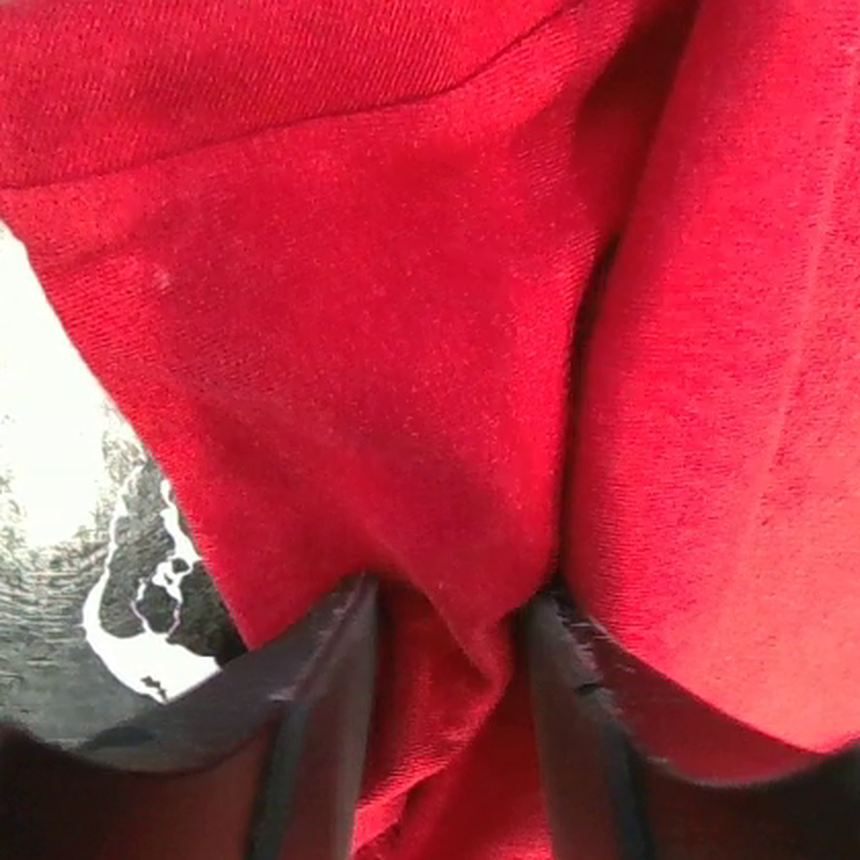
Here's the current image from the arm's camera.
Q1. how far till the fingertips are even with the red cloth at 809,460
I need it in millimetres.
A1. Around 26 millimetres to go.

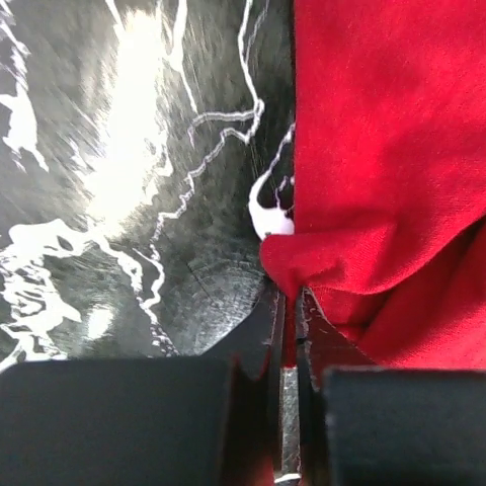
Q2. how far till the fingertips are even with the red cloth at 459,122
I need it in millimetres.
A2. Around 25 millimetres to go.

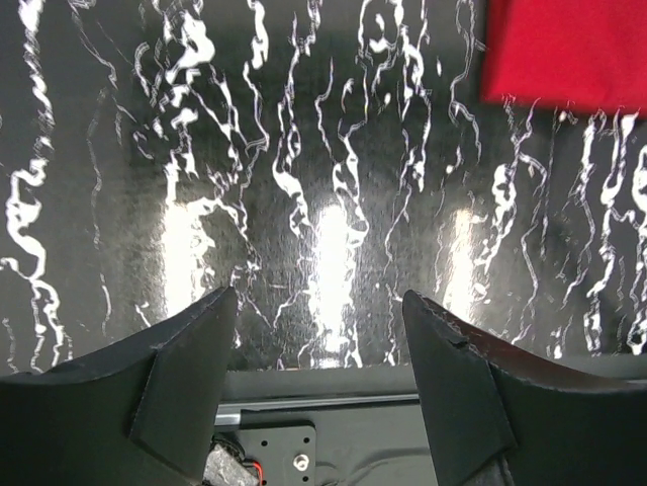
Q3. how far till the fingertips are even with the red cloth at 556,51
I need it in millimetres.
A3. Around 300 millimetres to go.

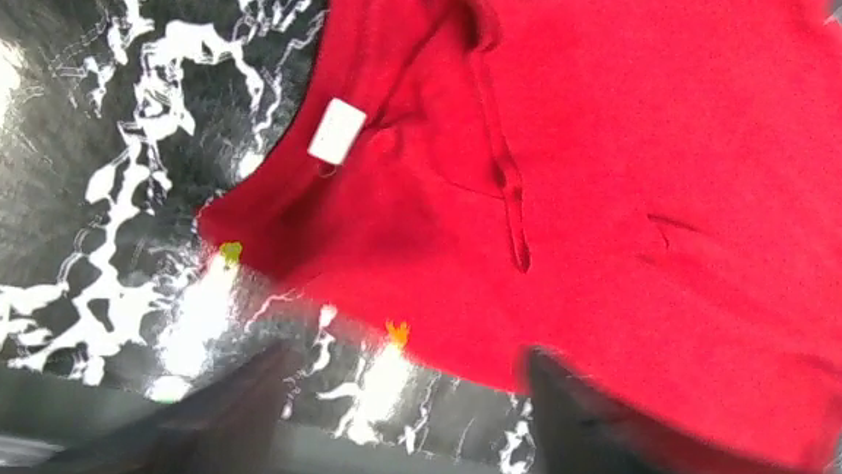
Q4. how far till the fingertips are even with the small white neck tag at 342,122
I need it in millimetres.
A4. Around 136 millimetres to go.

